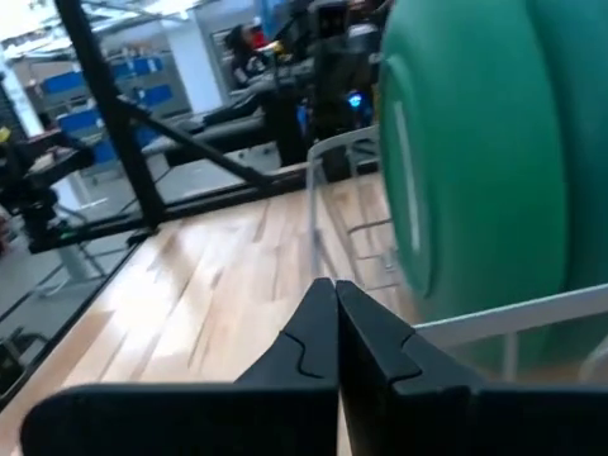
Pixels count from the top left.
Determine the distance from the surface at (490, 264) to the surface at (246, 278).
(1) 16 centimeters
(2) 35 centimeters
2

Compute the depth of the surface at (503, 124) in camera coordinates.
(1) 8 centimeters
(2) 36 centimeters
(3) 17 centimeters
3

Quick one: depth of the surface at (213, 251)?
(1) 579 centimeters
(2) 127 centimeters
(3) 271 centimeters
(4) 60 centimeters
4

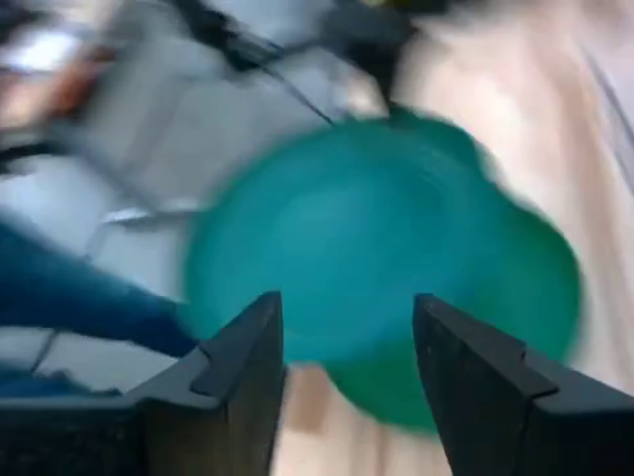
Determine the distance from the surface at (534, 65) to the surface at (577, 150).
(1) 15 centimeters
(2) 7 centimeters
1

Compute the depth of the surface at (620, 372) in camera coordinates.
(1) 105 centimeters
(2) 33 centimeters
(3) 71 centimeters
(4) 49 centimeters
2

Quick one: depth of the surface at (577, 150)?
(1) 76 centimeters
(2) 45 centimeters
2

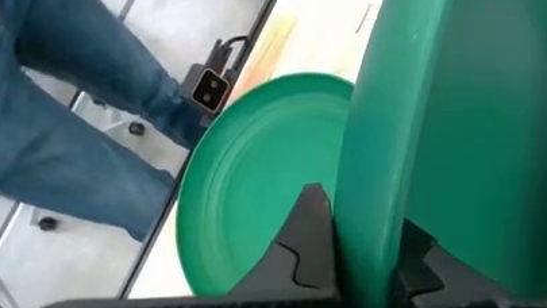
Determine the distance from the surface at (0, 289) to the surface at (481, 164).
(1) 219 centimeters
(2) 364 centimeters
1

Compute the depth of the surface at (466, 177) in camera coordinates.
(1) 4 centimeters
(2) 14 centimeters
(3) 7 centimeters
2

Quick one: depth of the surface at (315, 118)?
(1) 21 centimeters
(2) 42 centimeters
2

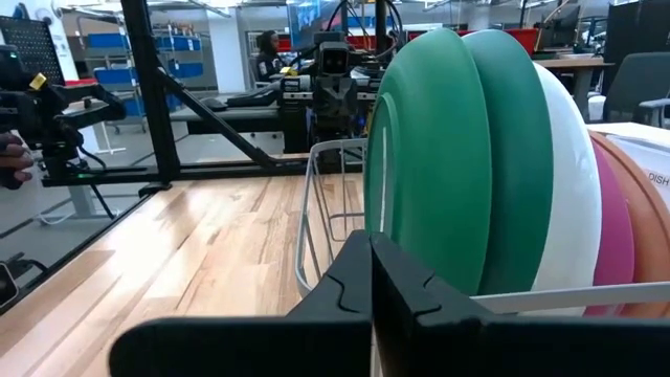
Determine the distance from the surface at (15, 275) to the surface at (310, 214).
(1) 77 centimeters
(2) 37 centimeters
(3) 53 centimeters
2

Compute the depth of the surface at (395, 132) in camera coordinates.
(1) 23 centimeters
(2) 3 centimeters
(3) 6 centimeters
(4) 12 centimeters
1

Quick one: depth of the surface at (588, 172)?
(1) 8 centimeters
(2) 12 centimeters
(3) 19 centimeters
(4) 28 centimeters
3

